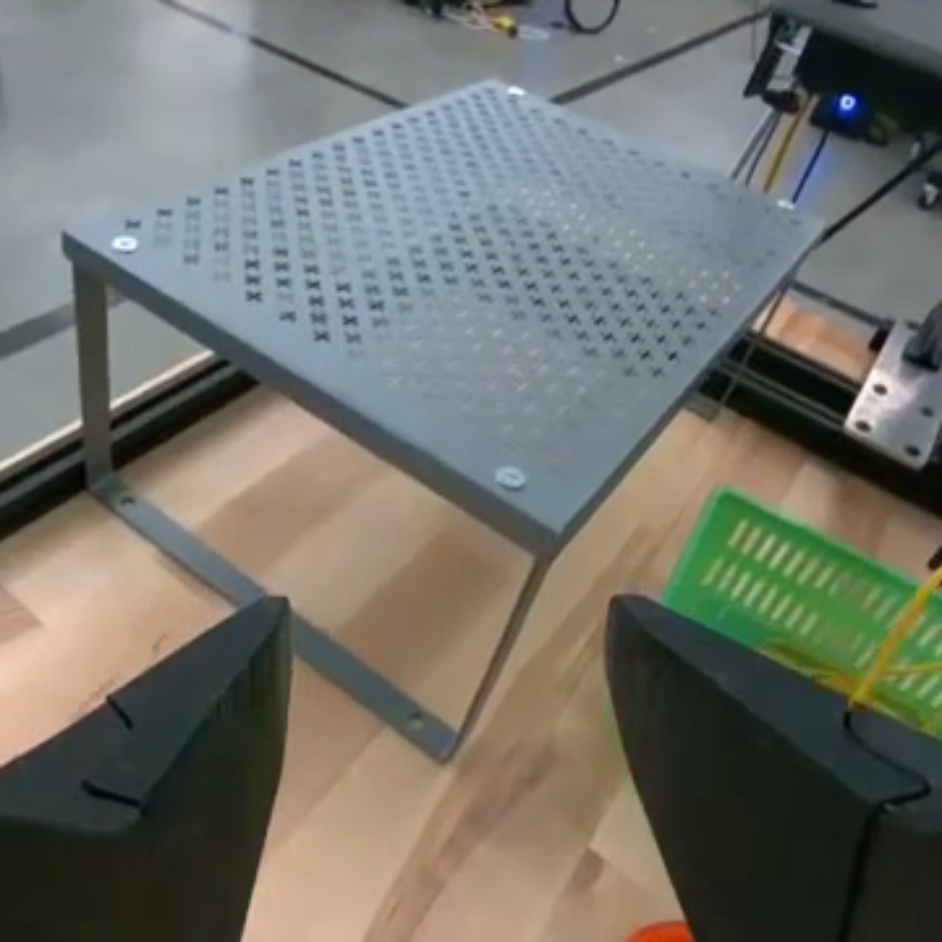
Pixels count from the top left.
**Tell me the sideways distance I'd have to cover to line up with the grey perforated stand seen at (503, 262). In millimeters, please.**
Best guess: 40 mm to the right.

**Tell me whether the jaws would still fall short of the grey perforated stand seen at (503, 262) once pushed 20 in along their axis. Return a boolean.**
False

